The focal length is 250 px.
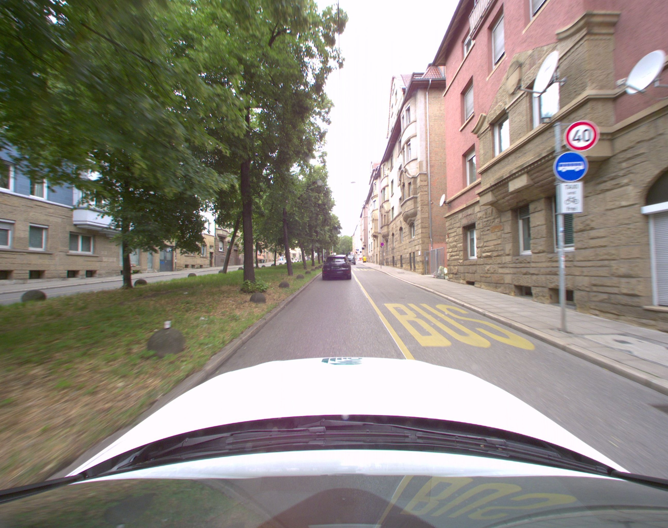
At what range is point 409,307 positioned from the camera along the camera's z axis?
25.1 ft

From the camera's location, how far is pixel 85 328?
4490mm

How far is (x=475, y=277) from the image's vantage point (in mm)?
11903

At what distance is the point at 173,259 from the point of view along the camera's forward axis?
27.8 meters

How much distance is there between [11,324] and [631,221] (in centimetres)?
1301

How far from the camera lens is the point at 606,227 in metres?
6.04

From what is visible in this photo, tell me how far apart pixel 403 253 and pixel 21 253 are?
2718 centimetres

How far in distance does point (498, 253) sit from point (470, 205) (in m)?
3.16

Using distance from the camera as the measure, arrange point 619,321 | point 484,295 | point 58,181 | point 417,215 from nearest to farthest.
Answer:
point 58,181 < point 619,321 < point 484,295 < point 417,215

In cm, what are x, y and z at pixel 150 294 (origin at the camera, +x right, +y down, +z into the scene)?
(-661, 110, 878)

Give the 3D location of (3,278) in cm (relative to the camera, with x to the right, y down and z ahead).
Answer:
(-1879, 87, 1401)

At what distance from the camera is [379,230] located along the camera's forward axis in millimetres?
42420

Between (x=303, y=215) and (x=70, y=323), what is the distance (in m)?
15.8

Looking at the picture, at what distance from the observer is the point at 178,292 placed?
8.56 metres

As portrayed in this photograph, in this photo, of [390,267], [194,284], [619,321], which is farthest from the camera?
[390,267]

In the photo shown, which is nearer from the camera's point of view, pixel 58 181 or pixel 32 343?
pixel 32 343

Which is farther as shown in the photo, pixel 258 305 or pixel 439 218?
pixel 439 218

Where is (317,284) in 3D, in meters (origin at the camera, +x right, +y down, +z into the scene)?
(-1.21, 1.24, 14.07)

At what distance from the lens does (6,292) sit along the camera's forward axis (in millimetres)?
12242

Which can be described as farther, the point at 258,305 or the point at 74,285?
the point at 74,285

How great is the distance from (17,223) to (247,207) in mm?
15597

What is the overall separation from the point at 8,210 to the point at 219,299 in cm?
1623

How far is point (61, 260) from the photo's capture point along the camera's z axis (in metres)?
16.6
